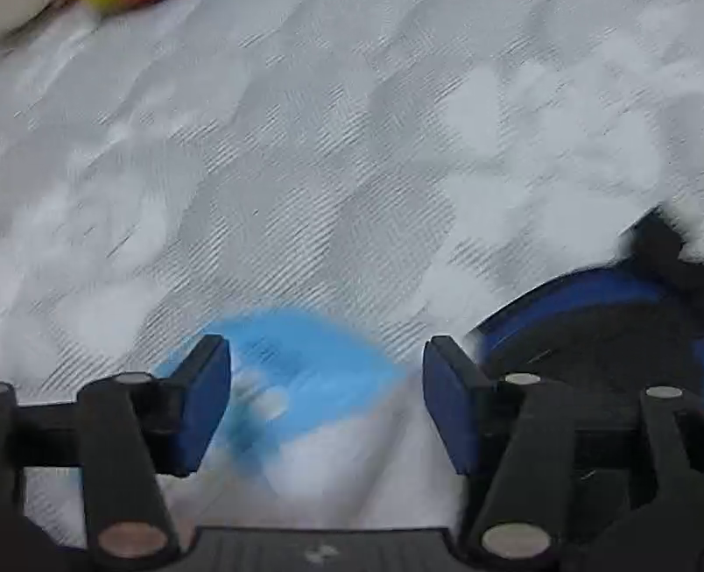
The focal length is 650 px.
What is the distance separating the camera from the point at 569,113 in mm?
275

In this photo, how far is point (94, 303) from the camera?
0.888ft

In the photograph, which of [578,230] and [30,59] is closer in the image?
[578,230]

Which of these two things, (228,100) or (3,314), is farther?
(228,100)

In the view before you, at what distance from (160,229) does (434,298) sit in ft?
0.422

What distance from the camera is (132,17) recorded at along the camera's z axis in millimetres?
384

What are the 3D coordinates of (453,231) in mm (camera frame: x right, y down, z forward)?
(40, -21, 256)

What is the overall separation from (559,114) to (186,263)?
178 millimetres

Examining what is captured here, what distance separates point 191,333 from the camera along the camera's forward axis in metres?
0.257

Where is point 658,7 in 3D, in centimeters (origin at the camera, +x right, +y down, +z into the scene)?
(16.8, -14.5, 30.1)

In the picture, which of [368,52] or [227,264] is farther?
[368,52]

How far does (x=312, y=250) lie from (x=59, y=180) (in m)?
0.149

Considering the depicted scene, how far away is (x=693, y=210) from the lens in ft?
0.780

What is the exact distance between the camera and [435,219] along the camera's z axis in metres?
0.261

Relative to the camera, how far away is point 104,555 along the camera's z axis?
0.056 m

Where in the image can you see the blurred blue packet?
(297,377)

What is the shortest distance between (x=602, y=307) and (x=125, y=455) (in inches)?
6.87

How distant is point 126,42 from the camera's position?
370mm

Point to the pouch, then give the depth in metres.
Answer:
(628, 350), 0.195 metres
